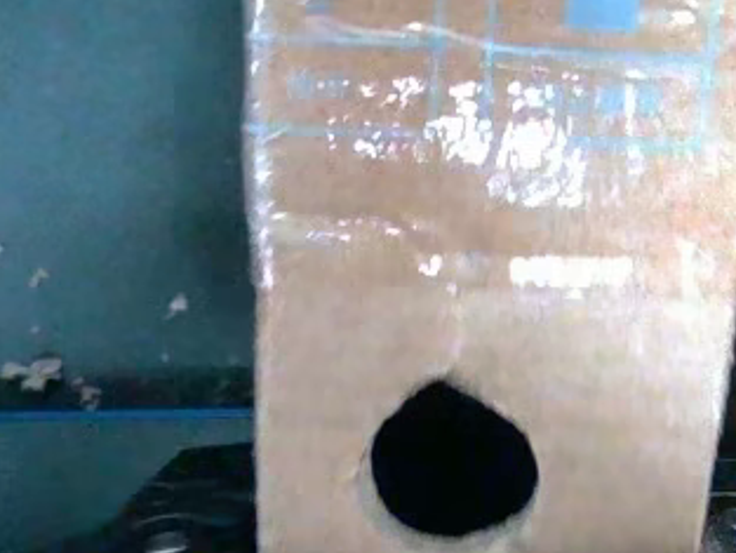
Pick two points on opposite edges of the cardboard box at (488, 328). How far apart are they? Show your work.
Real span ≈ 4.7 cm
Endpoints: (257, 328), (732, 328)
Span in the image = 732 − 257 = 475 px
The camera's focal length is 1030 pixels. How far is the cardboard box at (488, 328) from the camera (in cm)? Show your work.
Depth = focal length × real span / span in the image = 1030 × 4.7 / 475 = 10.2 cm
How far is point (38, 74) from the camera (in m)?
0.224
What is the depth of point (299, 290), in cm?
9.9
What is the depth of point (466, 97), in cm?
9.4
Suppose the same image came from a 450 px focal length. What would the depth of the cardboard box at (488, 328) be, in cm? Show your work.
Depth = focal length × real span / span in the image = 450 × 4.7 / 475 = 4.5 cm
